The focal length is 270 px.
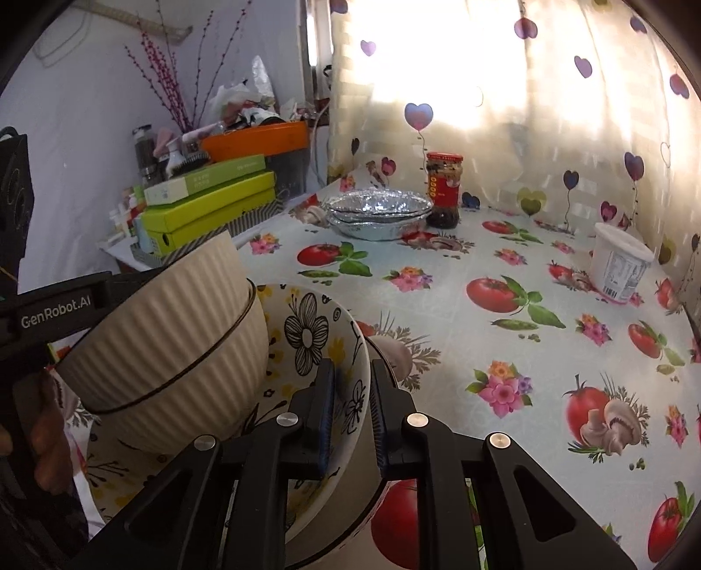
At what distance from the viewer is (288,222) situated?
0.470m

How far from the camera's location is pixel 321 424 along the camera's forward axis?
0.246ft

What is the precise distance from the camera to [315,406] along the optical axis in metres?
0.083

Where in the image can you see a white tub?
(618, 267)

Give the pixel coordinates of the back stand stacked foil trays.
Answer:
(376,210)

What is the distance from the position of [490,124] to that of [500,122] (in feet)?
0.074

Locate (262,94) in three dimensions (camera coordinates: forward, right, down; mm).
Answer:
(551, -238, -553)

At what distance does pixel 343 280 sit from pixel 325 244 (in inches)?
4.54

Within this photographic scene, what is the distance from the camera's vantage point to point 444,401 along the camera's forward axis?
18.6cm

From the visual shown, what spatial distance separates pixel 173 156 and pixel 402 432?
994 mm

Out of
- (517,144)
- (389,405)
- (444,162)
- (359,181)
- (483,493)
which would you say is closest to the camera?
(483,493)

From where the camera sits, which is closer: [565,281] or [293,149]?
[565,281]

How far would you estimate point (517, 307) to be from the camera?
26.8 cm

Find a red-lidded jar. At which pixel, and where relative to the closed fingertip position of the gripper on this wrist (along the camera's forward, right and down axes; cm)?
[443, 188], offset (28.8, 15.9, -22.4)

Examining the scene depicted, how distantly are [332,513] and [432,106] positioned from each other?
63.9cm

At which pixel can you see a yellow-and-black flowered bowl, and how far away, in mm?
(306, 333), 156 mm

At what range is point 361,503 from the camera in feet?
0.248

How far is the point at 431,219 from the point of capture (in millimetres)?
460

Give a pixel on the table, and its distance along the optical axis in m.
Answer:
[482,350], 0.222 m

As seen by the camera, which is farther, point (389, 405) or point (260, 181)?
point (260, 181)

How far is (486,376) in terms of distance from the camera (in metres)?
0.200

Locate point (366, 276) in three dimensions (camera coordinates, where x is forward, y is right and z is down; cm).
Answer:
(33.9, 2.2, -2.7)
